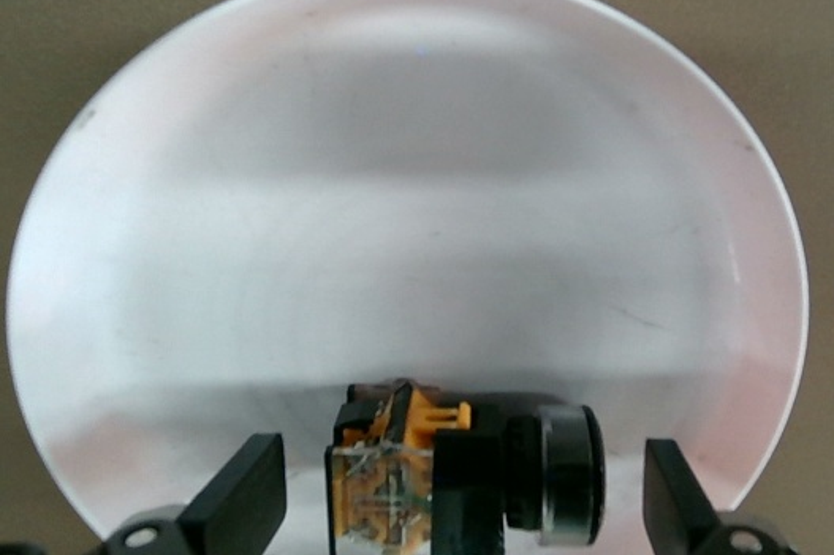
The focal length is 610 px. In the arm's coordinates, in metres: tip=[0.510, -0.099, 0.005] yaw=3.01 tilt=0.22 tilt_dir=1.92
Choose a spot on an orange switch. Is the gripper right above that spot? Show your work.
Orange switch: pixel (458, 490)
Going straight down, the gripper lands at: (470, 453)
Offset right in the image ≈ -0.004 m
Offset up in the image ≈ 0.005 m, after correcting for the viewing angle (in raw pixels, the point is below the landing spot)
Image right, in the arm's axes = (cos(yaw), sin(yaw)) = (cos(3.01), sin(3.01)) = (-0.991, 0.131)
Image up, in the arm's axes = (-sin(yaw), cos(yaw)) = (-0.131, -0.991)
Move = offset right × image right + offset up × image up = -0.004 × (-0.991, 0.131) + 0.005 × (-0.131, -0.991) = (0.003, -0.005) m
Goal = tip + move = (0.510, -0.099) + (0.003, -0.005) = (0.513, -0.104) m
Distance to move = √(0.003² + (-0.005)²) = 0.006 m
Lined up (within 0.02 m)? 0.006 < 0.02, so yes
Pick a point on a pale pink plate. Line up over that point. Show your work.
Pale pink plate: pixel (413, 165)
Going straight down, the gripper lands at: (470, 453)
Offset right in the image ≈ -0.010 m
Offset up in the image ≈ 0.077 m
Image right, in the arm's axes = (cos(yaw), sin(yaw)) = (cos(3.01), sin(3.01)) = (-0.991, 0.131)
Image up, in the arm's axes = (-sin(yaw), cos(yaw)) = (-0.131, -0.991)
Move = offset right × image right + offset up × image up = -0.010 × (-0.991, 0.131) + 0.077 × (-0.131, -0.991) = (0.000, -0.078) m
Goal = tip + move = (0.510, -0.099) + (0.000, -0.078) = (0.510, -0.177) m
Distance to move = √(0.000² + (-0.078)²) = 0.078 m
Lined up before moving (within 0.02 m)? 0.078 ≥ 0.02, so no
